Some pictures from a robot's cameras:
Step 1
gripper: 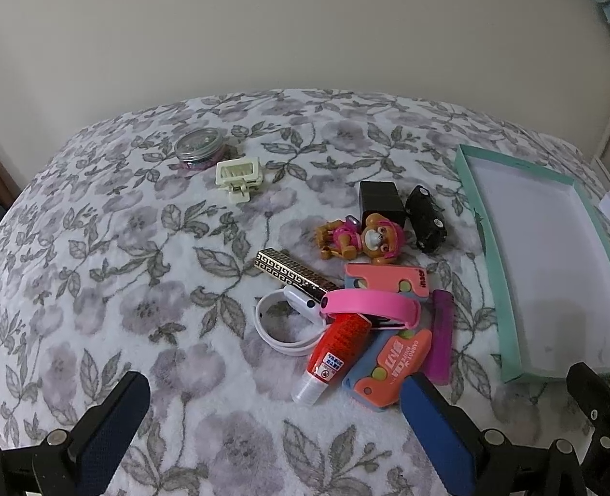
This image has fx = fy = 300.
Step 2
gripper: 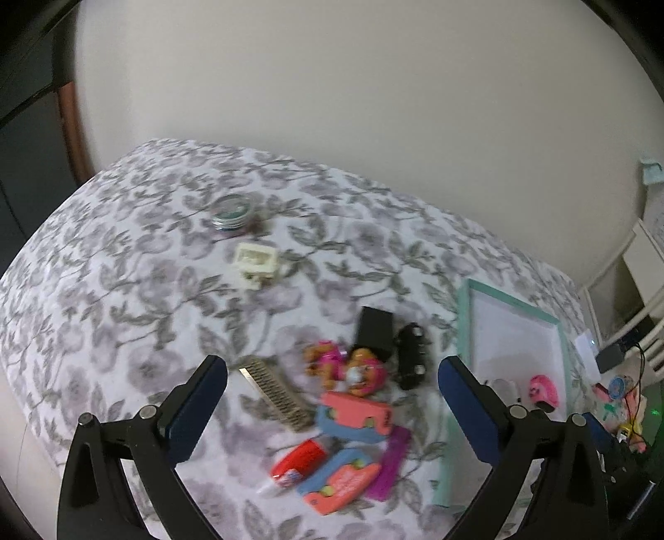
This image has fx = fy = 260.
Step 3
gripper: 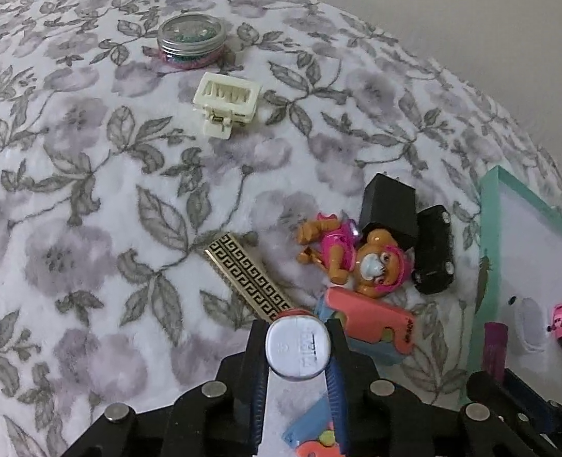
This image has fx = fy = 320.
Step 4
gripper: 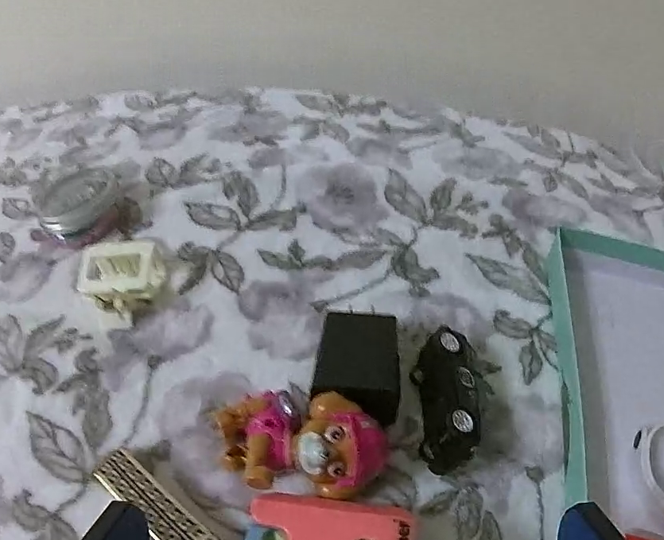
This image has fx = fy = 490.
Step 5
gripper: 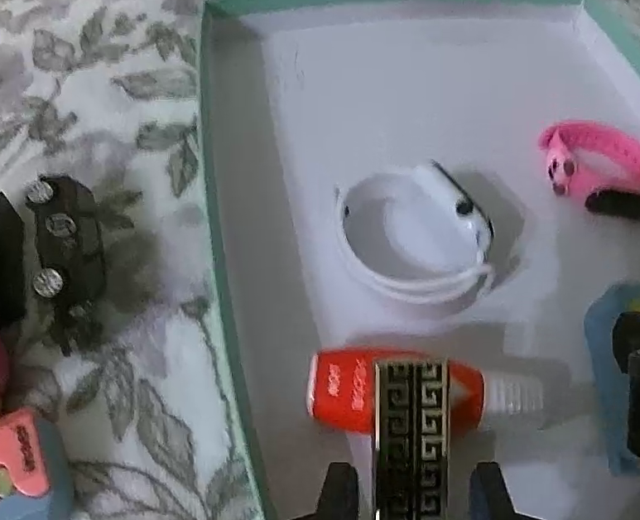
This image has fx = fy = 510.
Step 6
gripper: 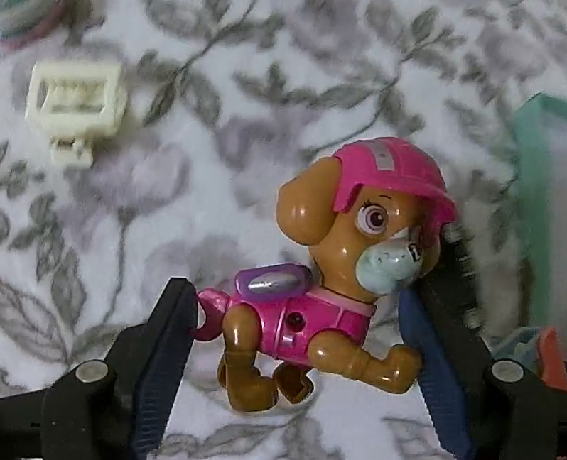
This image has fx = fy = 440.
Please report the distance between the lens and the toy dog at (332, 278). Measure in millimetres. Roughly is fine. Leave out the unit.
102
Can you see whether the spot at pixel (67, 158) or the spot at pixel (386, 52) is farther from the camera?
spot at pixel (386, 52)
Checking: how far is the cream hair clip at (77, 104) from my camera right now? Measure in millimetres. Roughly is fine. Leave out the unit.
196
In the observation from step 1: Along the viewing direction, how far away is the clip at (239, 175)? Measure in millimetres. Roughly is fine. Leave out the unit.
342
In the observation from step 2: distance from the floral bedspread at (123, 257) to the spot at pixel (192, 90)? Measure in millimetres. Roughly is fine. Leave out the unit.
491
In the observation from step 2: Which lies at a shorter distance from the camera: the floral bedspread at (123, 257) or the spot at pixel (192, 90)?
floral bedspread at (123, 257)
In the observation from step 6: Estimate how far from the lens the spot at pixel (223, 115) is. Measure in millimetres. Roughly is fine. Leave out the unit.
231
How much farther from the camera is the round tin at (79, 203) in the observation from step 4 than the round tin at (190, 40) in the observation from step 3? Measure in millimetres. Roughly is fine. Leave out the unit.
71
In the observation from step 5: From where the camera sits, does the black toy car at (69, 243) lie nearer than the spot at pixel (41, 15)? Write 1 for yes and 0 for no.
1
